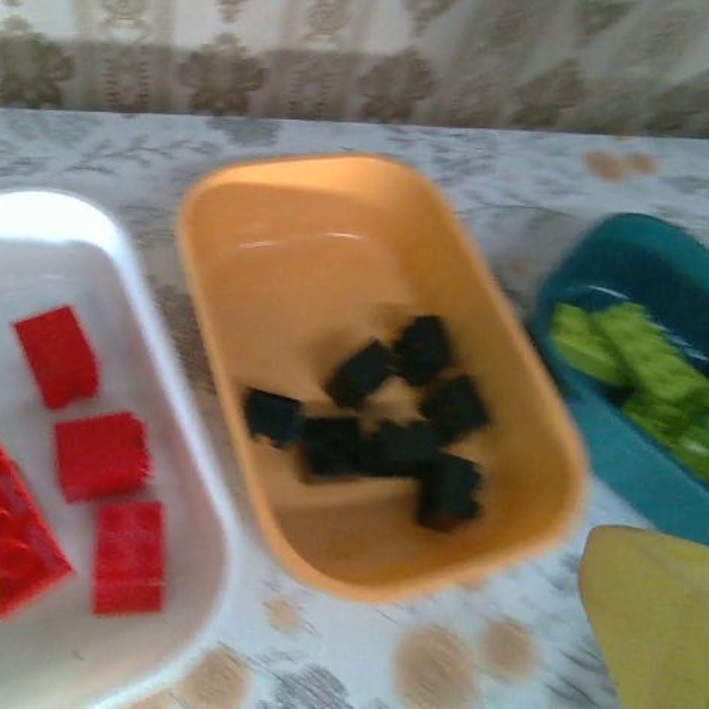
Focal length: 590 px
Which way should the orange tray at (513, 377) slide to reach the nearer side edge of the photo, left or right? right
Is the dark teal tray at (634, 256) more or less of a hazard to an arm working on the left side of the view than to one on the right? less
